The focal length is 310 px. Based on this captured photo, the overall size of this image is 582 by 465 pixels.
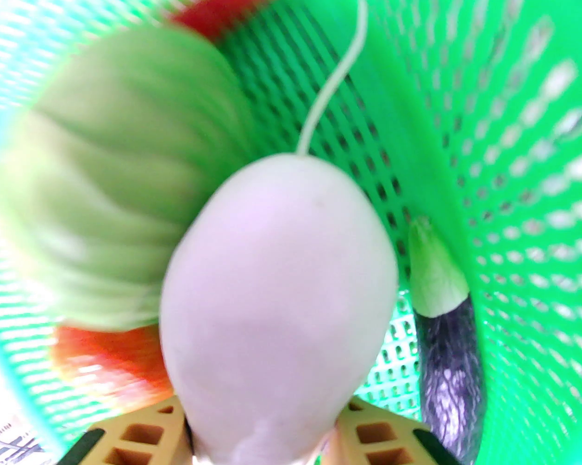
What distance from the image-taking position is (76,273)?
0.063 metres

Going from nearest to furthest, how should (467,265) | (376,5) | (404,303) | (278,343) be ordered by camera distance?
(278,343) → (376,5) → (467,265) → (404,303)

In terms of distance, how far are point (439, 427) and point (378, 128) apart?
129 mm

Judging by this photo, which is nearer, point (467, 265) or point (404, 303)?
point (467, 265)

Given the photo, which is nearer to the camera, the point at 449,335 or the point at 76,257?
the point at 76,257

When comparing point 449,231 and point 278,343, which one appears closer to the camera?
point 278,343

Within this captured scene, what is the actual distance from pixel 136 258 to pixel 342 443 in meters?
0.069

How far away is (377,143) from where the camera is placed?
115 millimetres

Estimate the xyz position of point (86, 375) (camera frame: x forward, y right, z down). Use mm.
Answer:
(103, -88, 64)

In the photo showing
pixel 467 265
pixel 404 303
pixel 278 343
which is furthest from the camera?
pixel 404 303

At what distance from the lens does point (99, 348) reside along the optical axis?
0.341 feet

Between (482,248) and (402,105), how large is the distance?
60mm

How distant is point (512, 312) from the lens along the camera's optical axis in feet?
0.252

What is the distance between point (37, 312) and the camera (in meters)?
0.131

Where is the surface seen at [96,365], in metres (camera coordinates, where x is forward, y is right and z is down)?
(0.103, -0.081, 0.057)

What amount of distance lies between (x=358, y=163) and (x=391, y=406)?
0.397 feet

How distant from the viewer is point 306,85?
0.116 meters

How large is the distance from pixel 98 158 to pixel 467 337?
0.130 meters

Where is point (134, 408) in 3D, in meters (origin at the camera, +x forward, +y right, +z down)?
(0.111, -0.070, 0.082)

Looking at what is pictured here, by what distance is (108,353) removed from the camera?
10.5 cm

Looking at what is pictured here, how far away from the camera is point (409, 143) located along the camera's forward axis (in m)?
0.111

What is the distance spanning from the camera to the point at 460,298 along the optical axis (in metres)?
0.098

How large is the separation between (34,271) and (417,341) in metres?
0.135
